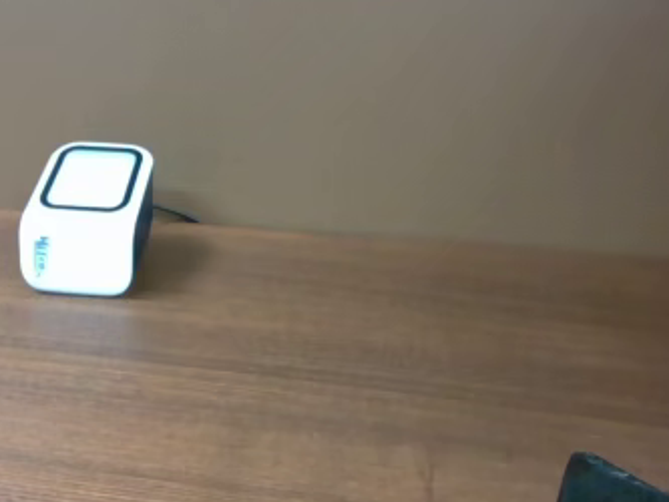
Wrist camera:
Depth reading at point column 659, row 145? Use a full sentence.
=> Relative to the camera, point column 659, row 145 sits at a depth of 605 millimeters.
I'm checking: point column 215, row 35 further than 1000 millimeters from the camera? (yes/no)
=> no
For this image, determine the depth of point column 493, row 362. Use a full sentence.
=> From the lens, point column 493, row 362 is about 471 millimeters away.
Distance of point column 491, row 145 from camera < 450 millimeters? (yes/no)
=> no
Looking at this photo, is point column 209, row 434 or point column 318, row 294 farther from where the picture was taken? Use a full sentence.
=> Seen from the camera, of point column 209, row 434 and point column 318, row 294 the further one is point column 318, row 294.
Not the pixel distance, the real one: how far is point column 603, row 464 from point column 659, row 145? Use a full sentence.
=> The Euclidean distance from point column 603, row 464 to point column 659, row 145 measures 580 millimeters.
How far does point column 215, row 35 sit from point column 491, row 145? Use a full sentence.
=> The direct distance between point column 491, row 145 and point column 215, row 35 works out to 261 millimeters.
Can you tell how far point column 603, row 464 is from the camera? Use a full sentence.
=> Point column 603, row 464 appears at a camera distance of 92 millimeters.
